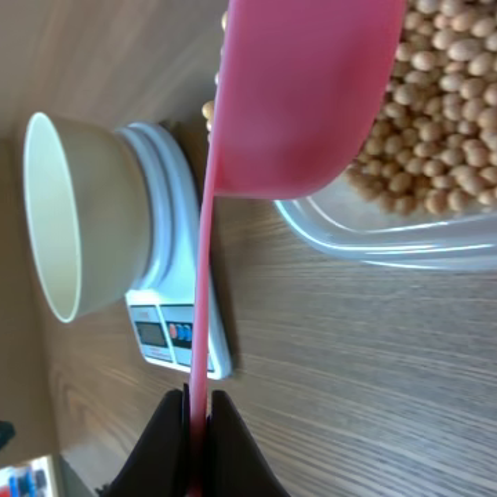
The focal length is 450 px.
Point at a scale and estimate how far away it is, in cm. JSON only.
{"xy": [162, 294], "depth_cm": 38.5}
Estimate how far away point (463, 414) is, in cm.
19.0
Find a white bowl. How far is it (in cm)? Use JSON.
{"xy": [87, 209], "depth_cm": 29.4}
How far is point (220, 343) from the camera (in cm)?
33.5
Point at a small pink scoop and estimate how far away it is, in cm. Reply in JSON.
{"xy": [308, 47], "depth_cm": 10.2}
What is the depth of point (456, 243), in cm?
11.4
